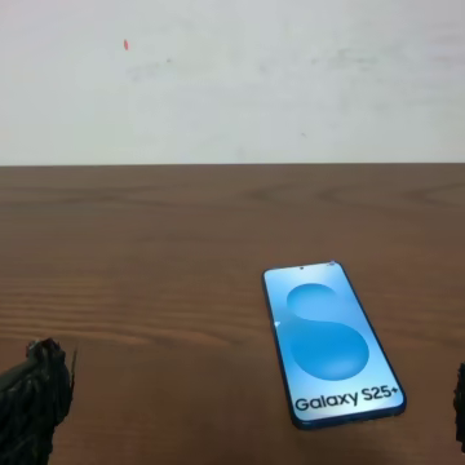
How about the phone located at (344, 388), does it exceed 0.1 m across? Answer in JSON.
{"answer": false}

